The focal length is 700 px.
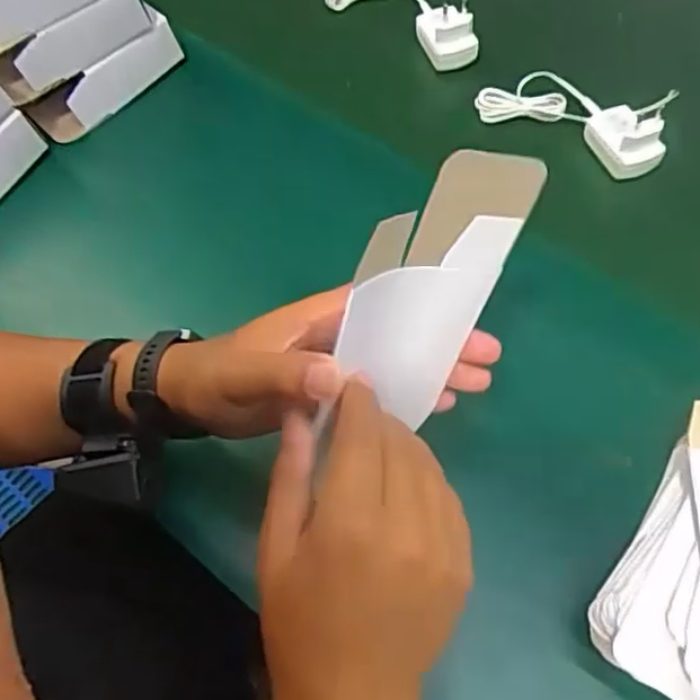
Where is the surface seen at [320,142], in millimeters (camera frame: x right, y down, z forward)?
(-28, -194, 654)

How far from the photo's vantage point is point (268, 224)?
0.660 metres

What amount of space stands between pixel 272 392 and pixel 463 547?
10.7cm

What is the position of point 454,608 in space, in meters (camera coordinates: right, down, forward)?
(0.044, 0.108, 0.294)

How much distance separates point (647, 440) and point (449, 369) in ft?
0.607

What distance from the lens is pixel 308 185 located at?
2.147 ft

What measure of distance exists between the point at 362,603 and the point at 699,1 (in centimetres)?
75.7

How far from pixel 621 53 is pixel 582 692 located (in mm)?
683

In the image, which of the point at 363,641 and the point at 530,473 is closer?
the point at 363,641

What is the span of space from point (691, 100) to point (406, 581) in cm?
73.9

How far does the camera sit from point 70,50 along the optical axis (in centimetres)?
59.0

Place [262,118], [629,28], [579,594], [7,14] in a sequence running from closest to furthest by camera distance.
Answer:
1. [579,594]
2. [7,14]
3. [262,118]
4. [629,28]

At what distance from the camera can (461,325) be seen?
14.55 inches

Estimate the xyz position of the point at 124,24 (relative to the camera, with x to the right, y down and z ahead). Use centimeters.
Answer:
(-19.3, -27.9, 59.5)

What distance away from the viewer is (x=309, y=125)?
659 mm

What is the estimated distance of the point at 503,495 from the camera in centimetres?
47.6

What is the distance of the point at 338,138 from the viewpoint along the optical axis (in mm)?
651

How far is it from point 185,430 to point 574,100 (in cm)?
44.6

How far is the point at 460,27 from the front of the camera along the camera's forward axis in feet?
2.038

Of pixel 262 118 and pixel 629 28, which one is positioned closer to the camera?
pixel 262 118

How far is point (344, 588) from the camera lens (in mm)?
265

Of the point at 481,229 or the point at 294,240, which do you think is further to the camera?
the point at 294,240

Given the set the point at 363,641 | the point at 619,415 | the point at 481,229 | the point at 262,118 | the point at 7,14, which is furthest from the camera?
the point at 262,118
